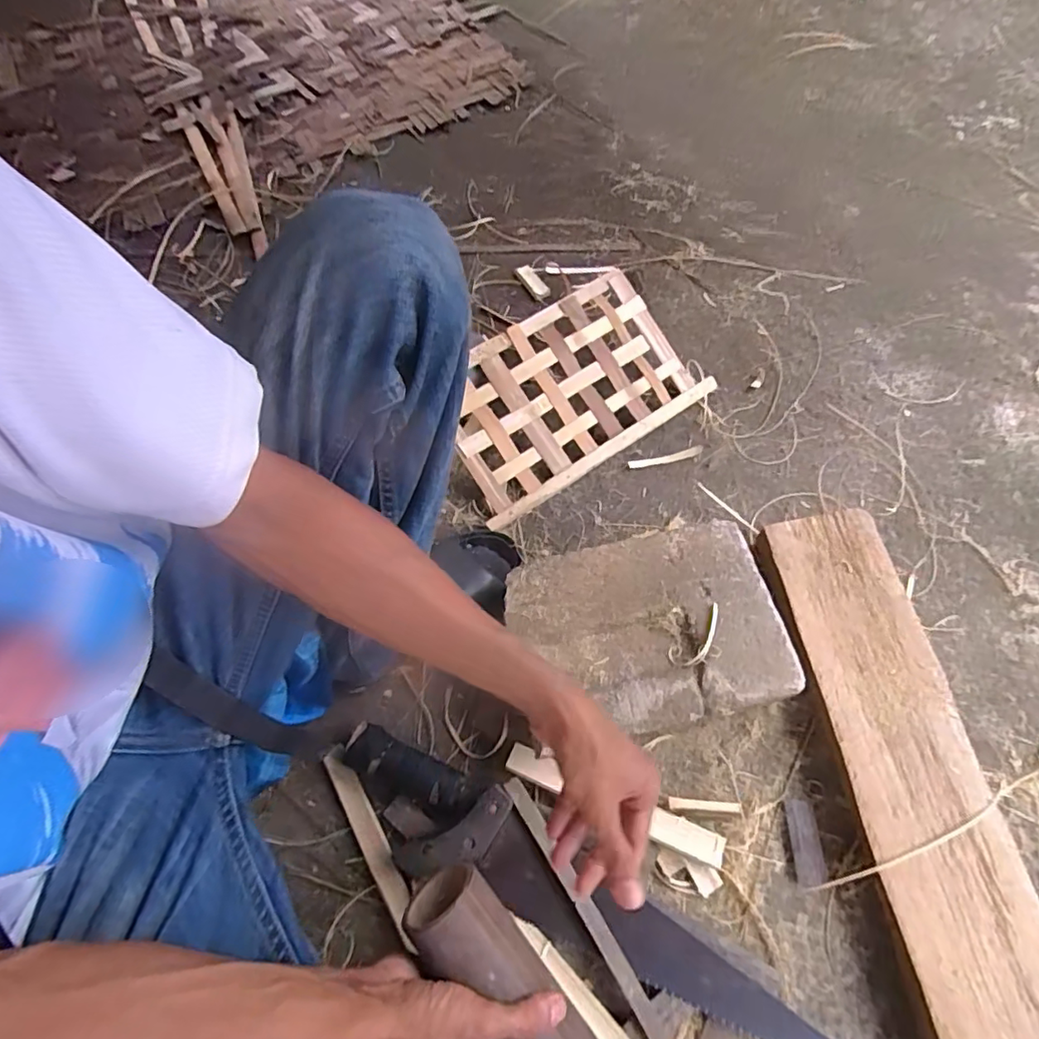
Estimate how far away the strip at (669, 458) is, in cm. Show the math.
Edges: (627, 467), (702, 451)
Actual size ~ 10.8 cm
Apparent size = sqrt((702 - 627)**2 + (467 - 451)**2) = 77 px
Focal length ~ 560 px
Depth = focal length * actual size / apparent size = 560 * 10.8 / 77 = 78.5 cm
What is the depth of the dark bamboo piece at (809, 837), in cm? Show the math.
Edges: (796, 797), (813, 888)
Actual size ~ 9.5 cm
Apparent size = sqrt((813 - 796)**2 + (888 - 797)**2) = 93 px
Depth = focal length * actual size / apparent size = 560 * 9.5 / 93 = 57.2 cm
